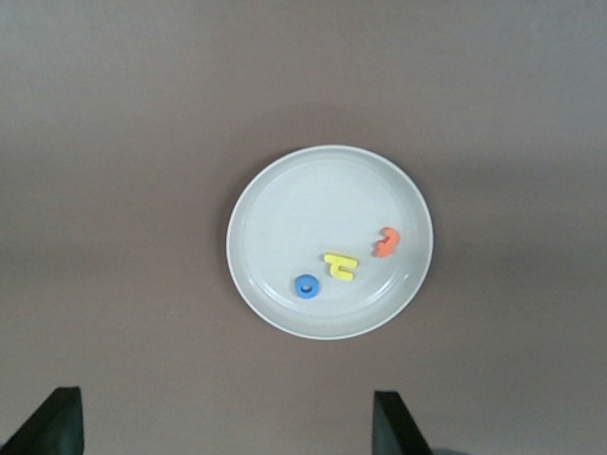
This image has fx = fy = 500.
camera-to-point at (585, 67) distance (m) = 0.467
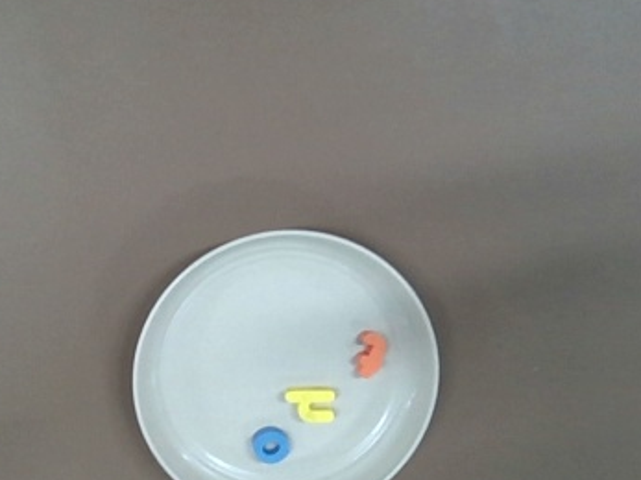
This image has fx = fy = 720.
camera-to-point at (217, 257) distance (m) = 0.444
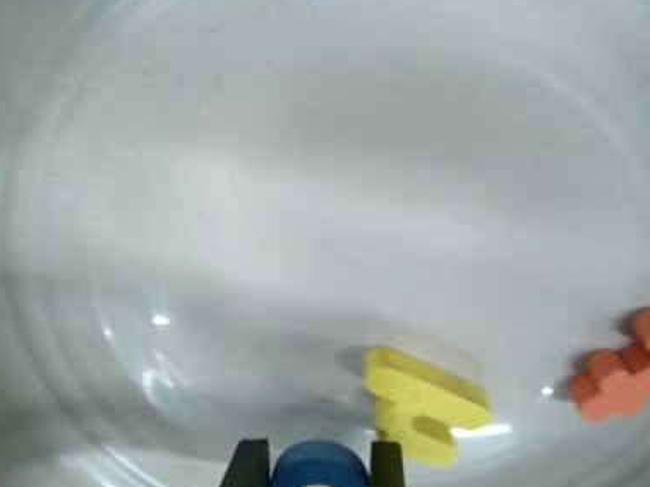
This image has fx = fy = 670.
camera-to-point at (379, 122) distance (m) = 0.130
